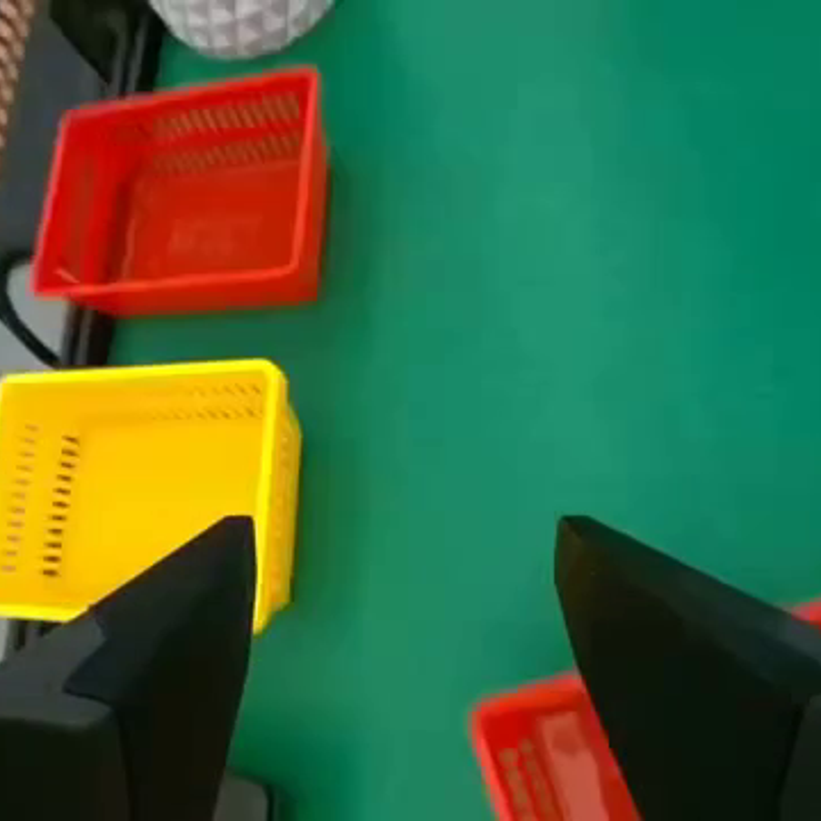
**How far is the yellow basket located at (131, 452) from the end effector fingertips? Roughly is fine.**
Around 30 cm.

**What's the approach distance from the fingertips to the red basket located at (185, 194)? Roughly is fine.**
Around 34 cm.

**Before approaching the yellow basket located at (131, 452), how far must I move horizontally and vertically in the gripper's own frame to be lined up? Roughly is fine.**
Left: 12 cm / down: 9 cm.

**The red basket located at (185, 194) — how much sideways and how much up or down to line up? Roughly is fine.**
Left: 10 cm / up: 3 cm.

